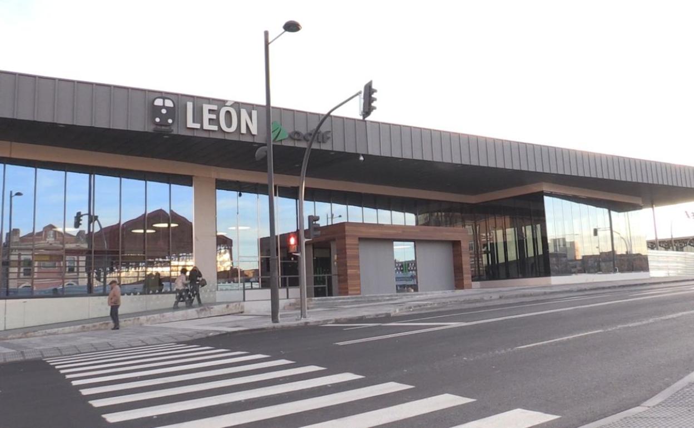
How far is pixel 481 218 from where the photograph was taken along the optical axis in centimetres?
3788

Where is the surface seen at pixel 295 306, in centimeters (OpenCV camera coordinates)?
(-235, 422, 2536)

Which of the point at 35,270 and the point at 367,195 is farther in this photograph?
the point at 367,195

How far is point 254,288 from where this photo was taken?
2652 centimetres

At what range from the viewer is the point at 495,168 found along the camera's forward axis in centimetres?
2911

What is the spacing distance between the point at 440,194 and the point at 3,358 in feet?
90.3

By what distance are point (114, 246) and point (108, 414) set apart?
18.1 metres

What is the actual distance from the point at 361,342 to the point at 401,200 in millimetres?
22530

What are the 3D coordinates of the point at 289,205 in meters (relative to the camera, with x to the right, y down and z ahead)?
(-3.02, -0.45, 29.20)

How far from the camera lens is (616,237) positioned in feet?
133

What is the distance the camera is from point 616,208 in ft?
135

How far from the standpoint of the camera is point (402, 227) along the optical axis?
3044cm

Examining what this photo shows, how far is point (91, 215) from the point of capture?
2305cm

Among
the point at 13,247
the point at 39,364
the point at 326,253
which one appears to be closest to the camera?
the point at 39,364

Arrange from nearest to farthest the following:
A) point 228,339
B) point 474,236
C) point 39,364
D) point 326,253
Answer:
point 39,364
point 228,339
point 326,253
point 474,236

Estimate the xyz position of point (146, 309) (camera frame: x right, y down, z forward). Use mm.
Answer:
(-8504, 4046, 23594)

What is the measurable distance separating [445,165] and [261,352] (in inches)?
742

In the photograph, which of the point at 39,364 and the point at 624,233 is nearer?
the point at 39,364

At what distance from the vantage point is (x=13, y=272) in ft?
69.3

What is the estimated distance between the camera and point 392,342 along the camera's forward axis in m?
12.0

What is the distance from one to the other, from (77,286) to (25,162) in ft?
17.4

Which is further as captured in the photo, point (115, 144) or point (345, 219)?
point (345, 219)

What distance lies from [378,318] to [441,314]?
2.23 meters
